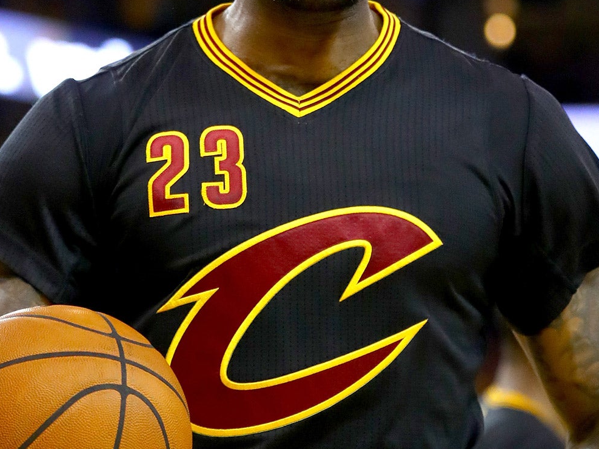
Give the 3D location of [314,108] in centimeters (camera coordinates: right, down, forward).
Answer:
(2, -18, 488)

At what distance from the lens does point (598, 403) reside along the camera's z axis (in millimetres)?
5044

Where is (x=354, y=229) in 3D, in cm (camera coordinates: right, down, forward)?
(8, 1, 465)

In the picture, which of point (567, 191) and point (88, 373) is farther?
point (567, 191)

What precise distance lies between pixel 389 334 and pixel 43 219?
21.5 inches

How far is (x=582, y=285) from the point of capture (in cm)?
501

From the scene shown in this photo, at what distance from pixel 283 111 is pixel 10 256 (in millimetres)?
512

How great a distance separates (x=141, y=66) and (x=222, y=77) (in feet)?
0.47

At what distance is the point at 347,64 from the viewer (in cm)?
506

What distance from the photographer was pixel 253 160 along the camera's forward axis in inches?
187

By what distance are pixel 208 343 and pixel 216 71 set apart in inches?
22.6

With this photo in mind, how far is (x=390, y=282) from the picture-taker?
4.62 m

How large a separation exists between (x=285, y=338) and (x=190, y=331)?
14 centimetres

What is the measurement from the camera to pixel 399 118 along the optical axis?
4.89m

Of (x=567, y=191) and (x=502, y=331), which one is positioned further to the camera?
(x=502, y=331)

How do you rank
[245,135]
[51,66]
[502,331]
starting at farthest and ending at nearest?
[51,66] → [502,331] → [245,135]

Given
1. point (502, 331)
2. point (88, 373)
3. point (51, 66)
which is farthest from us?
point (51, 66)

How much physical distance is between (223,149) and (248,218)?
158 mm

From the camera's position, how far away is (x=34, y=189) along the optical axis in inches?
185

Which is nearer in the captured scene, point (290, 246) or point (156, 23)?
point (290, 246)

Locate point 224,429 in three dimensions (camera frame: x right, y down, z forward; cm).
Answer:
(-11, 30, 456)

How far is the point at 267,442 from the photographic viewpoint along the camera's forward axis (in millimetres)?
4521

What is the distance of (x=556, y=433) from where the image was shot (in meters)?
8.61
